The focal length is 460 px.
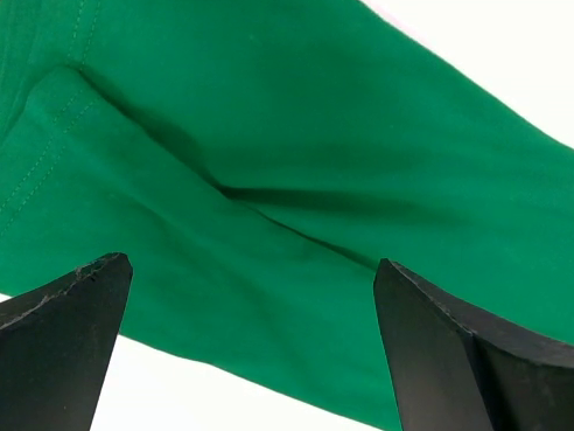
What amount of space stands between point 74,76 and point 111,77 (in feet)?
0.049

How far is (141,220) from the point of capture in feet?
0.709

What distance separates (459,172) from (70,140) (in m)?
0.183

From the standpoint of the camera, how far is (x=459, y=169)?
230 millimetres

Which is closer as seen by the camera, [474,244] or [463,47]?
[463,47]

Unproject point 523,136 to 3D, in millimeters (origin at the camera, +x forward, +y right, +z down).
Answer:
(231, 117, -39)

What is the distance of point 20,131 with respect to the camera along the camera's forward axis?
19.0 centimetres

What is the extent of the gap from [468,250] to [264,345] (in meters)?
0.126

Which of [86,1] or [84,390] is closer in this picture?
[84,390]

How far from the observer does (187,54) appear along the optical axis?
0.617 feet

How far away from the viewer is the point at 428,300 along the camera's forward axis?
0.344 ft

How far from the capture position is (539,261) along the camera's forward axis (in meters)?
0.268

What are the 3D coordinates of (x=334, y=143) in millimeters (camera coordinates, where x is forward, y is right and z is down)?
(214, 22, -34)

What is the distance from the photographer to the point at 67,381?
10.5 centimetres

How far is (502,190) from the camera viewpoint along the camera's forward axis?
0.790 feet

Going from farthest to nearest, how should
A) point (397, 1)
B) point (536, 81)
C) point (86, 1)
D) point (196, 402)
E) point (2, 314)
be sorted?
1. point (196, 402)
2. point (536, 81)
3. point (397, 1)
4. point (86, 1)
5. point (2, 314)

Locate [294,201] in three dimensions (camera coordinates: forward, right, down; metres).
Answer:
(0.223, 0.003, -0.007)

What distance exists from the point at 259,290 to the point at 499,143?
0.143m

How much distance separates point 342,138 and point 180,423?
203mm

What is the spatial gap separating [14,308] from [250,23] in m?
0.142

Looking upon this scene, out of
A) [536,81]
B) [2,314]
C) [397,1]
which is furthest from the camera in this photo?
[536,81]

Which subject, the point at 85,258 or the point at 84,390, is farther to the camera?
the point at 85,258

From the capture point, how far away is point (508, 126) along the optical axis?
22.7 cm
